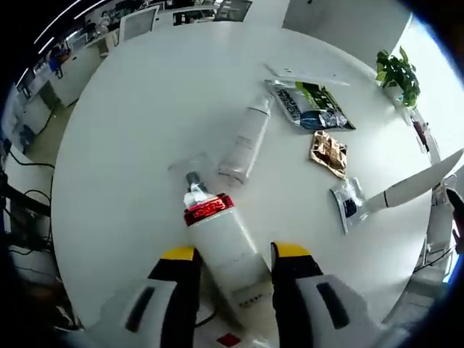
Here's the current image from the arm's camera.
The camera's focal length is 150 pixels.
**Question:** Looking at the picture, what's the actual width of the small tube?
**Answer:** around 2.4 centimeters

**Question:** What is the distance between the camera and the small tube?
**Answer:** around 13.0 centimeters

